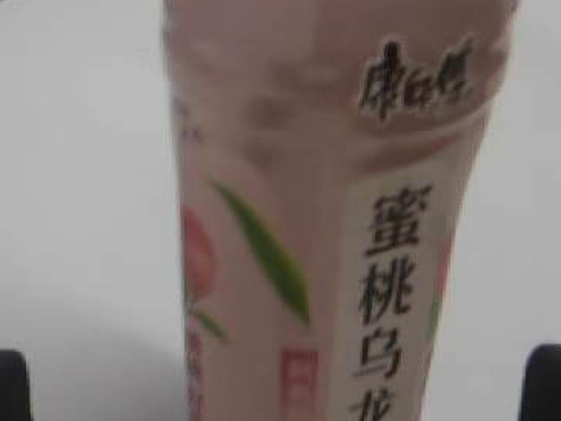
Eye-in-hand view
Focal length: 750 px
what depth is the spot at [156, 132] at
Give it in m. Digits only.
0.383
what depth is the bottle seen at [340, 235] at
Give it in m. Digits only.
0.122
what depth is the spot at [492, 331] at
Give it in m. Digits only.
0.275
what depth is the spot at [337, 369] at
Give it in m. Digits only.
0.139
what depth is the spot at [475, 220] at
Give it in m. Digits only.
0.330
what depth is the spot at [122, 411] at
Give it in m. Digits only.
0.241
